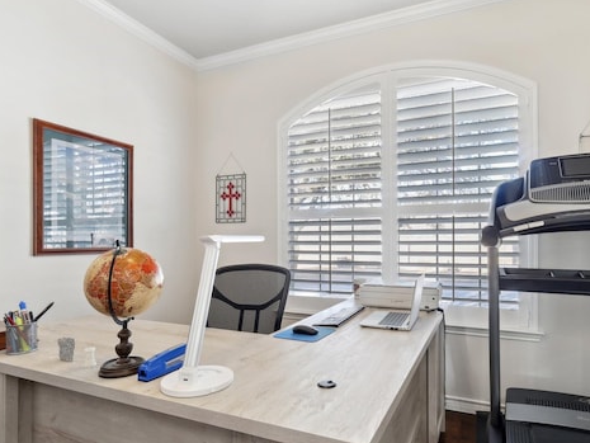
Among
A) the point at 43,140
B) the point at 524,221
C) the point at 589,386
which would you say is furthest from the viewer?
the point at 43,140

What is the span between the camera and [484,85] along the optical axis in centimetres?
238

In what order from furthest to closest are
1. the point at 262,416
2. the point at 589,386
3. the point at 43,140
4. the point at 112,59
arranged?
the point at 112,59 > the point at 43,140 > the point at 589,386 > the point at 262,416

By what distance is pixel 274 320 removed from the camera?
2.22 m

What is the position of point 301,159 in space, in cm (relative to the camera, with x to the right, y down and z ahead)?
(6, -50, 304)

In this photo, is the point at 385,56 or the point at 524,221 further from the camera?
the point at 385,56

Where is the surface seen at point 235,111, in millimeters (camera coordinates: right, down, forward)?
(-508, -967, 3375)

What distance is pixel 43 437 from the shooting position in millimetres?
1404

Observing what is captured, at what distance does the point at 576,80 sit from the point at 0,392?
3192mm

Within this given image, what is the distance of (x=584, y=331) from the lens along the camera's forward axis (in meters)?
2.05

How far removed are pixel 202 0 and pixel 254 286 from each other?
198 cm

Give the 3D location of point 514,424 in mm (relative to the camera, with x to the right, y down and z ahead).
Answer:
(1024, 947, 1603)

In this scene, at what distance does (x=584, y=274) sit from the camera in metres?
1.62

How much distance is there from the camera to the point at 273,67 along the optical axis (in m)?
3.20

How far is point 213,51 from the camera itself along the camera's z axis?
3369mm

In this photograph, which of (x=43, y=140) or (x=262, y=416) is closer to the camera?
(x=262, y=416)

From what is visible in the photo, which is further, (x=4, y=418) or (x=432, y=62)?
(x=432, y=62)

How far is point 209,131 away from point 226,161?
351 mm

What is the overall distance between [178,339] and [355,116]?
2.01 m

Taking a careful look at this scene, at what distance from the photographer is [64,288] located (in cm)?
250

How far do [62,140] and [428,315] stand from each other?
97.1 inches

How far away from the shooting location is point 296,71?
3.09 m

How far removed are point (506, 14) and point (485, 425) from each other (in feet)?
8.56
